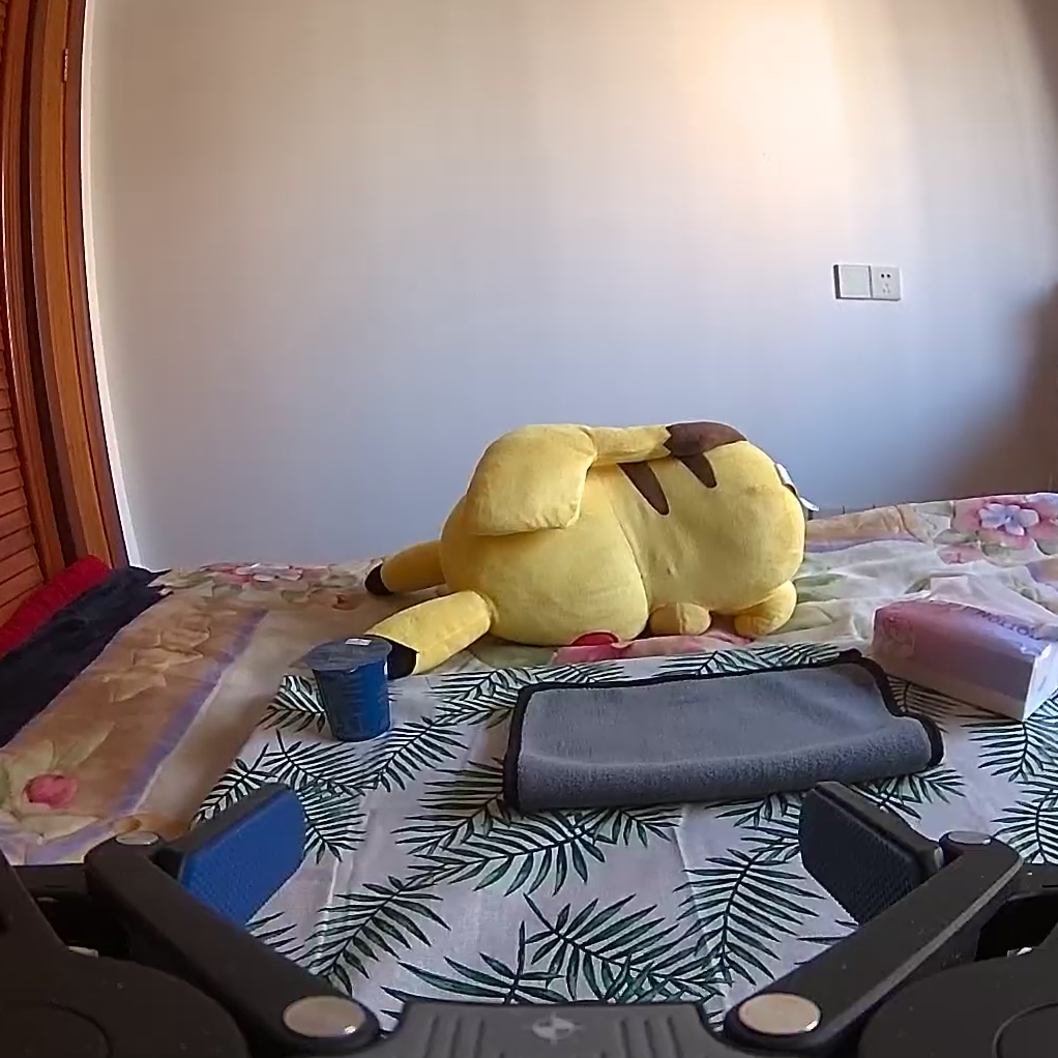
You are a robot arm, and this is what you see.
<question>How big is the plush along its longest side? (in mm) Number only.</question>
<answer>379</answer>
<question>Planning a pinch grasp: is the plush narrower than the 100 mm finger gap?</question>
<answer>no</answer>
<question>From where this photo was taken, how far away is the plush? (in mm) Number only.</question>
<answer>763</answer>
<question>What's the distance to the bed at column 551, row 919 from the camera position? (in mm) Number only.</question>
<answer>378</answer>
